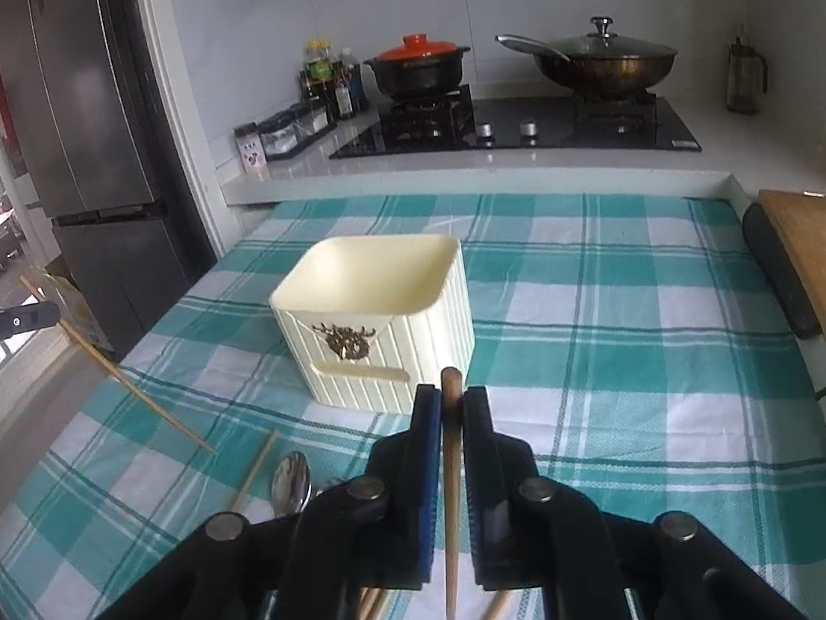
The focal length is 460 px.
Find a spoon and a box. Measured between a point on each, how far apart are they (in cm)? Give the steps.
Spoon: pixel (290, 480), depth ≈ 35.4 cm
Box: pixel (382, 327), depth ≈ 36.4 cm
Gap across the image ≈ 16.0 cm
Depth gap = 36.4 − 35.4 = 1.0 cm
Straight-line distance = √(gap across the image² + depth gap²) = √(16.0² + 1.0²) = 16.0 cm
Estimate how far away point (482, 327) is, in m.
0.520
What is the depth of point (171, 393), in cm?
48.5
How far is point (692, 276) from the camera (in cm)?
53.1
